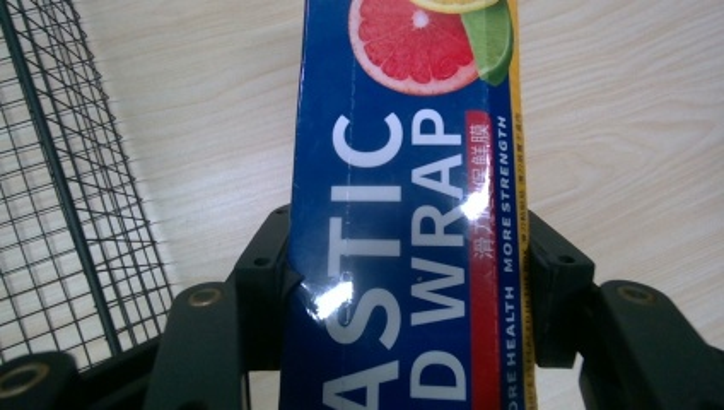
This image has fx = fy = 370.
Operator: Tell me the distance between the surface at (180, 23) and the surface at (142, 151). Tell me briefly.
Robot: About 8.4 cm.
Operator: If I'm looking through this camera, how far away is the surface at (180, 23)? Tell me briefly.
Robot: About 23.1 cm from the camera.
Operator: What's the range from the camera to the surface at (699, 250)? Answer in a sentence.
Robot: The surface at (699, 250) sits about 26.7 cm away.
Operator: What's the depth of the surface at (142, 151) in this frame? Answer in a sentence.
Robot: The camera is 22.0 cm from the surface at (142, 151).
